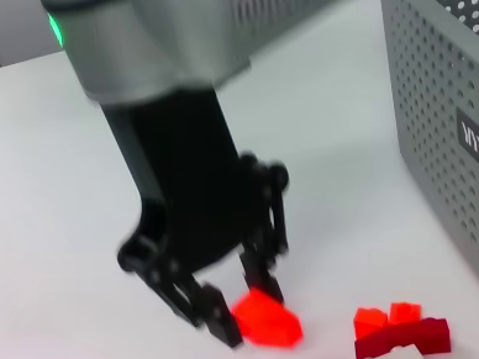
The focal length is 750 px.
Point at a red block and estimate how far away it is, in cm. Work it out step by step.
Pixel: (430, 336)
Edge pixels: (354, 344), (449, 334)
Span in the image = sqrt((449 - 354)**2 + (344 - 334)**2) = 96 px
Real span ~ 4.6 cm
Distance = focal length * real span / span in the image = 750 * 4.6 / 96 = 35.9 cm
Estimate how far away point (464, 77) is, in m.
0.34
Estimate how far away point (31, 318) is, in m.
0.46
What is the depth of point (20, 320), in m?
0.46
